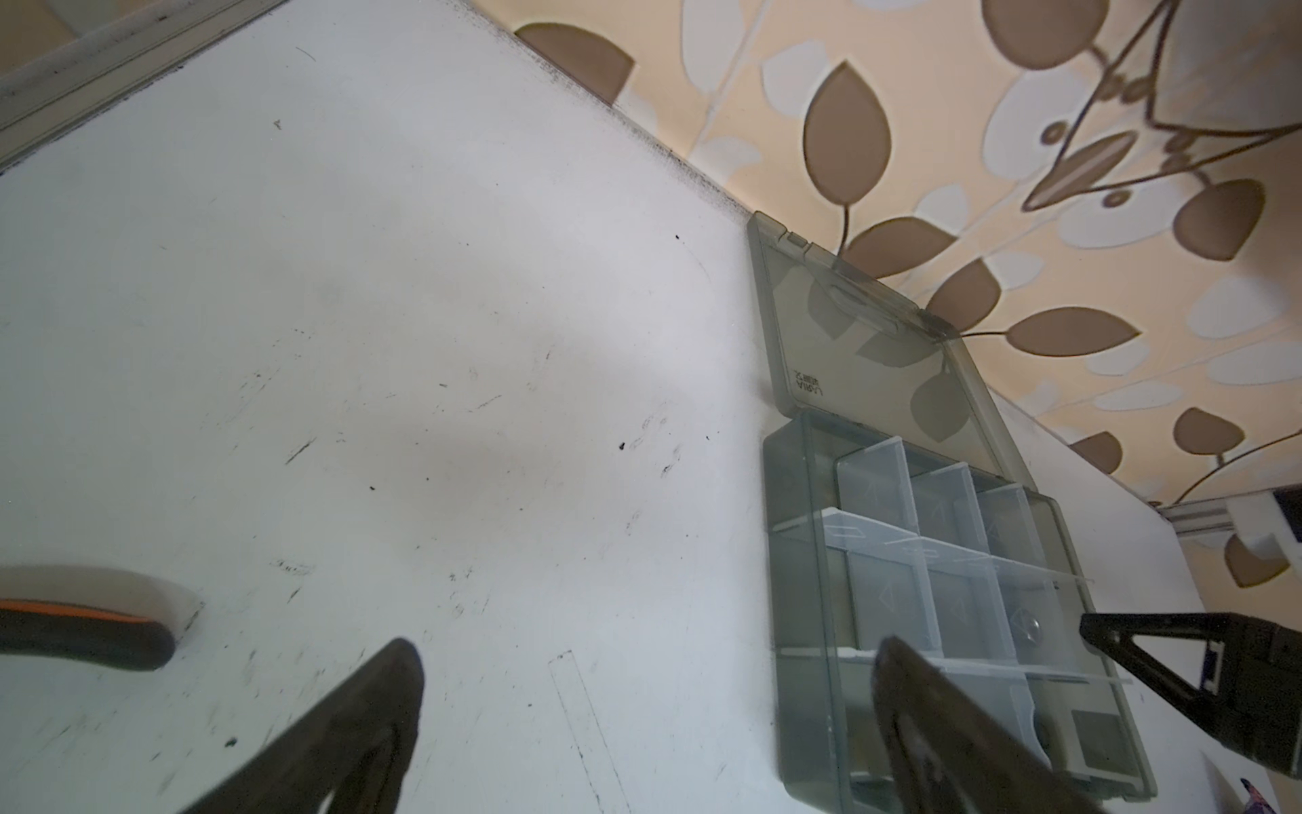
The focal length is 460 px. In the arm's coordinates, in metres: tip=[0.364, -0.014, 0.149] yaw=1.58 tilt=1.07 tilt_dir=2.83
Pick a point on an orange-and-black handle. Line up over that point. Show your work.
Orange-and-black handle: at (110, 646)
Going straight down, the gripper lands at: (497, 673)
Error right in the image ≈ -0.121 m
Error up in the image ≈ 0.007 m
Image right, in the arm's axes = (cos(yaw), sin(yaw)) = (cos(1.58), sin(1.58)) = (-0.009, 1.000)
Image up, in the arm's axes = (-sin(yaw), cos(yaw)) = (-1.000, -0.009)
Move = error right × image right + error up × image up = -0.121 × (-0.009, 1.000) + 0.007 × (-1.000, -0.009) = (-0.006, -0.121) m
Target = tip + move = (0.364, -0.014) + (-0.006, -0.121) = (0.358, -0.135) m
Distance to move = √((-0.006)² + (-0.121)²) = 0.121 m
Already lined up (within 0.02 m)? 0.121 ≥ 0.02, so no
